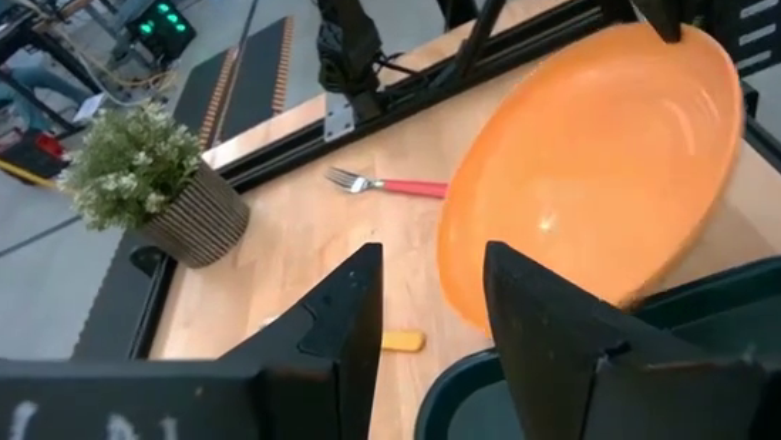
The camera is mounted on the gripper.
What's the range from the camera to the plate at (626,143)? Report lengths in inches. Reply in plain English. Around 12.1 inches.
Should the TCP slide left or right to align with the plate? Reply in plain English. The plate? right.
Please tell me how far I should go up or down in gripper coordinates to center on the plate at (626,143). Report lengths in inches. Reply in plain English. Shift 0.8 inches down.
